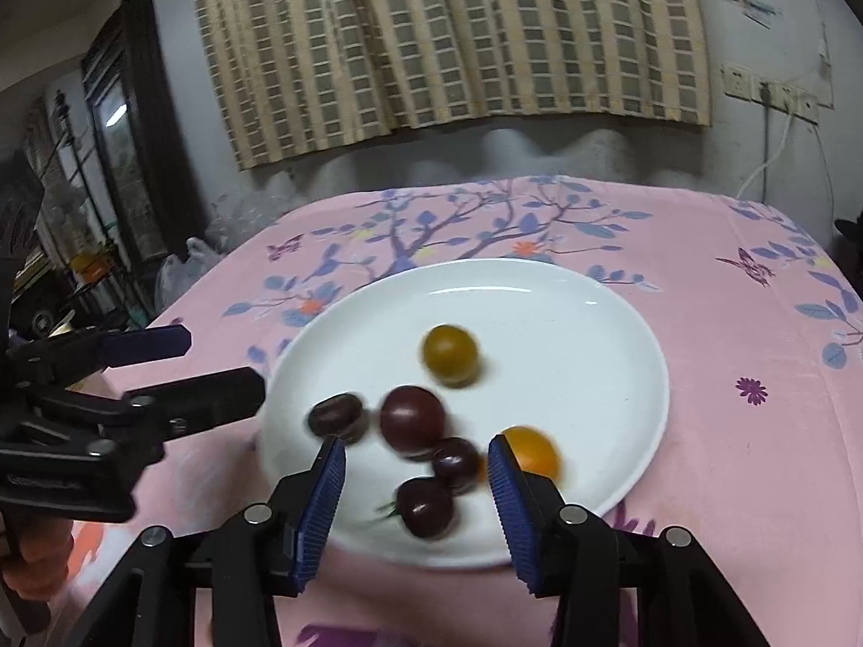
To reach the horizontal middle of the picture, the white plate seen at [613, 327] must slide left.
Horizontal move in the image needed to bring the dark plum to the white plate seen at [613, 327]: right.
